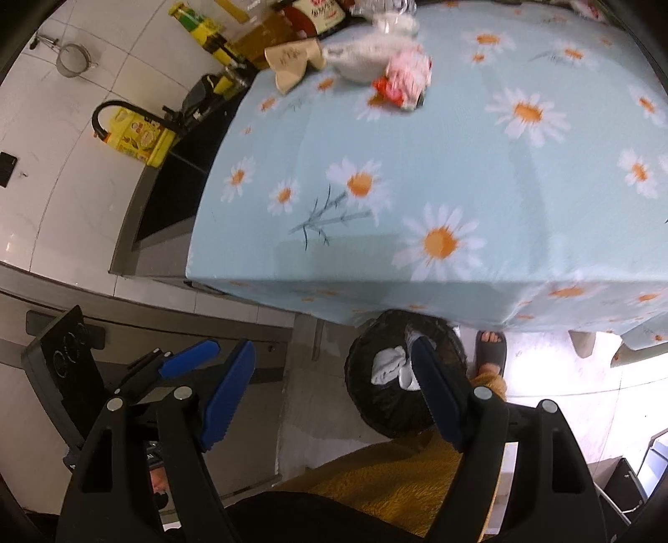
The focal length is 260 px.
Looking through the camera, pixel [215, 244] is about 26.9 cm away.
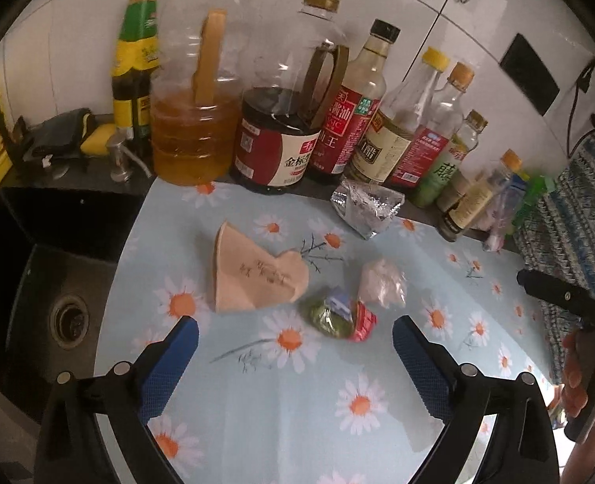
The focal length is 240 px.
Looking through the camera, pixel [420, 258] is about 32.8 cm away.
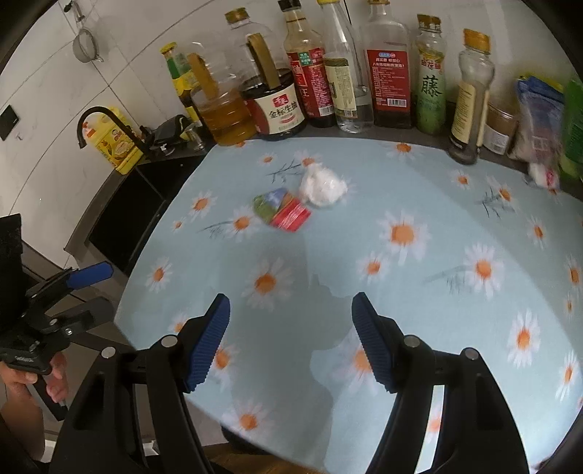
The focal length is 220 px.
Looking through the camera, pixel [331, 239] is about 24.7 cm away.
